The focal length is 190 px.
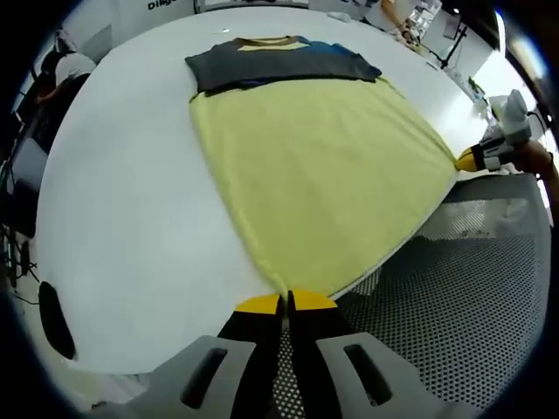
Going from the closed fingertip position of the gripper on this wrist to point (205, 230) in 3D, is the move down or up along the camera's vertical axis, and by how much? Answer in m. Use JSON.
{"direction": "up", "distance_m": 0.035}

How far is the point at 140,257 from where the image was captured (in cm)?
11.4

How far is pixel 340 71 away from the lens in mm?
237

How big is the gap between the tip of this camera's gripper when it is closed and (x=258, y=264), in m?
0.020

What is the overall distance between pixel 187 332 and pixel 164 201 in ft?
0.352

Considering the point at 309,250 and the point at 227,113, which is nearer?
the point at 309,250

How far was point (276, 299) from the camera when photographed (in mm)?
101

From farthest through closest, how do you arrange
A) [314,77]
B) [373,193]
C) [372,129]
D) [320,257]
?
[314,77] > [372,129] > [373,193] > [320,257]

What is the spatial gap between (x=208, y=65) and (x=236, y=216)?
242mm

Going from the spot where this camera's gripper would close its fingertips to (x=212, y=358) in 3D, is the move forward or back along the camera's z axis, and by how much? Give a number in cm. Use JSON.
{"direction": "back", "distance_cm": 7.6}

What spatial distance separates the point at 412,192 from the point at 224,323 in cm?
22.7

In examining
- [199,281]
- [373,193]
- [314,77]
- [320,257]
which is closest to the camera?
[199,281]

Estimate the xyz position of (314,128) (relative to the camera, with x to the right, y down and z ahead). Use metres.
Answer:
(0.032, -0.085, 0.180)

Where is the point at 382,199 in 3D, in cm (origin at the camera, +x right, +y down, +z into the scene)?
(9.7, -1.0, 16.5)

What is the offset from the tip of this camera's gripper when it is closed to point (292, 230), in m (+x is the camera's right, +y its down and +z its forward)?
(0.009, -0.034, 0.018)

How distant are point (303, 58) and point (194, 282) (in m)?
0.348

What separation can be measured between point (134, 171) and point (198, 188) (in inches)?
3.16

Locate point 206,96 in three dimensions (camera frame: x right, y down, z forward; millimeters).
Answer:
(-93, -137, 180)

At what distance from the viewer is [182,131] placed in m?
0.159

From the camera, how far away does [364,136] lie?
189mm

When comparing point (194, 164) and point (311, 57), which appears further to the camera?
point (311, 57)

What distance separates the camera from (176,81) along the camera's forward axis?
0.190m

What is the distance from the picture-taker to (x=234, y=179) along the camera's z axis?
148 mm

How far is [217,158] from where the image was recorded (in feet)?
0.501

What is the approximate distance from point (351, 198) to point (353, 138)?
0.075 metres

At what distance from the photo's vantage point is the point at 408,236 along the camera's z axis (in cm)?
15.9

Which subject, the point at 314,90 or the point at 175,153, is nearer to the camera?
the point at 175,153
